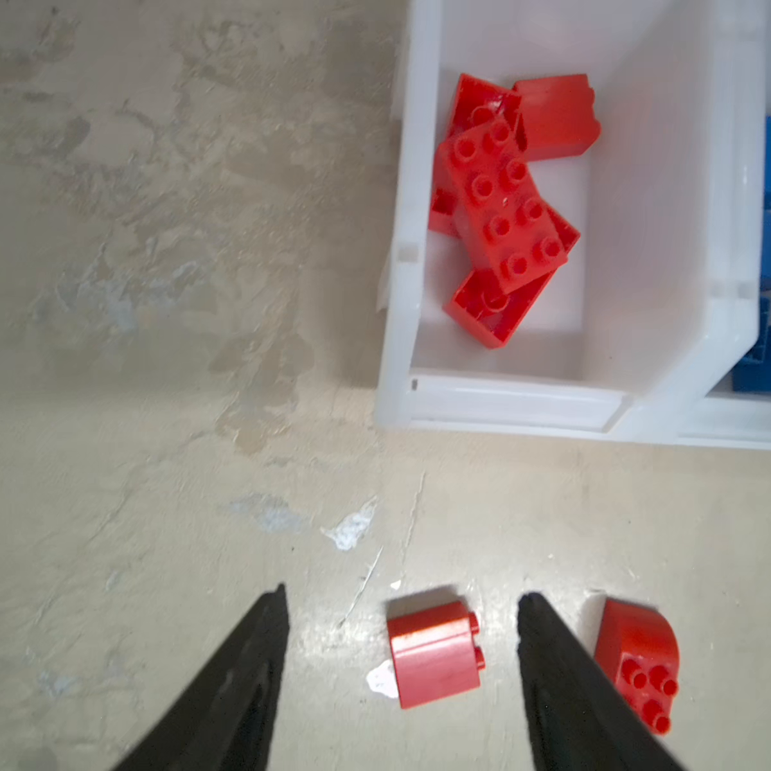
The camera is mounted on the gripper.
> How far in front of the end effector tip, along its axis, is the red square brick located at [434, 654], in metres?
approximately 0.062 metres
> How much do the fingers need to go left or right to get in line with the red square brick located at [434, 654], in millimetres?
right by 14 millimetres
